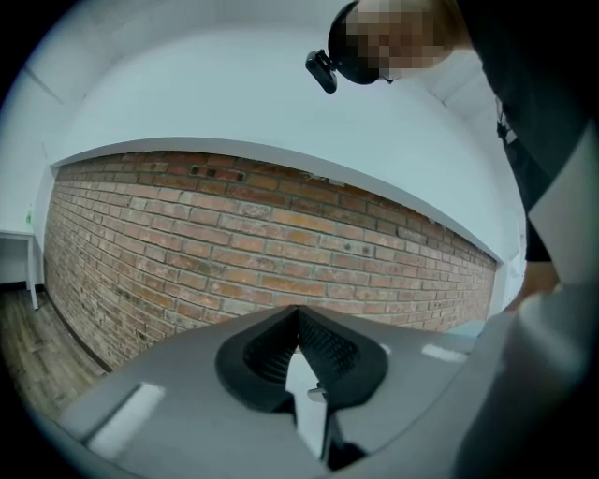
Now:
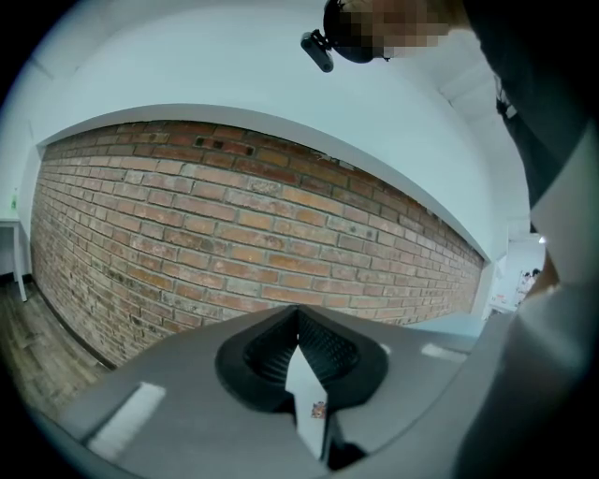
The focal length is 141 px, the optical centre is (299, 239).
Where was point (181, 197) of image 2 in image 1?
[179, 223]
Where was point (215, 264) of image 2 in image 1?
[212, 285]
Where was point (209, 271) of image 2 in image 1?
[206, 292]
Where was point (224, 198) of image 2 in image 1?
[218, 224]
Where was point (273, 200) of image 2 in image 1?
[264, 223]
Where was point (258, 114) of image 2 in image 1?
[242, 143]
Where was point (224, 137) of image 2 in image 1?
[216, 166]
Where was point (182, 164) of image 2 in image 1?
[180, 192]
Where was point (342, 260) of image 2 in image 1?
[337, 279]
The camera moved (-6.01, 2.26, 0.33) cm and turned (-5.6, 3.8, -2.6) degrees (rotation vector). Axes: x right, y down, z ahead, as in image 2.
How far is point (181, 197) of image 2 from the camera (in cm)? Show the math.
Match in image 1: (179, 223)
Lens distortion: too large to triangulate
Estimated depth: about 37.3 cm
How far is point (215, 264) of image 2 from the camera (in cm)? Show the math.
Match in image 1: (212, 285)
Lens distortion: too large to triangulate
Estimated depth: about 41.0 cm
